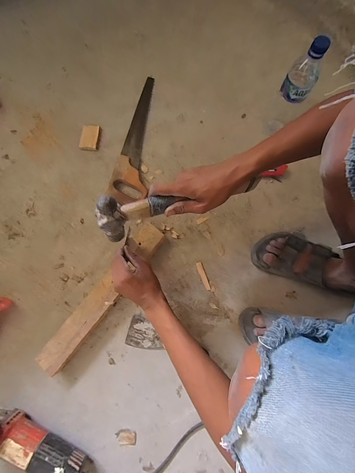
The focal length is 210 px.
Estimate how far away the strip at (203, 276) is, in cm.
53.7
